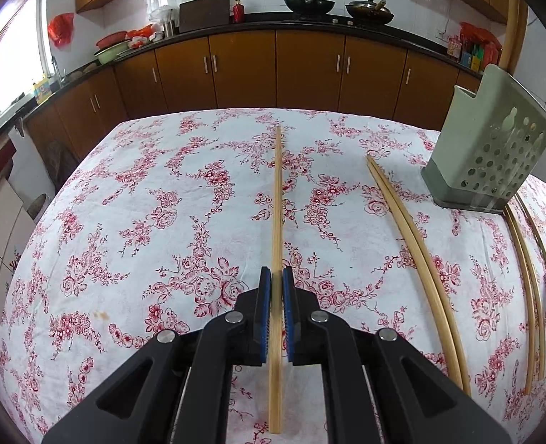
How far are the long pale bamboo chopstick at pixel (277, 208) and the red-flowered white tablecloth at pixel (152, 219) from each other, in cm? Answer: 9.8 cm
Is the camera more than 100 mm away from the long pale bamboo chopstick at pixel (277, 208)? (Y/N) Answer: Y
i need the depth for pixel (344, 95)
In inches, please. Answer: 42.1 in
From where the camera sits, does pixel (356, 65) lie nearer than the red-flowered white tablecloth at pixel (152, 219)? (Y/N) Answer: N
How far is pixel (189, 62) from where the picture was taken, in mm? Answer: 958 mm
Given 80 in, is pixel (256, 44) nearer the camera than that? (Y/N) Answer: Y
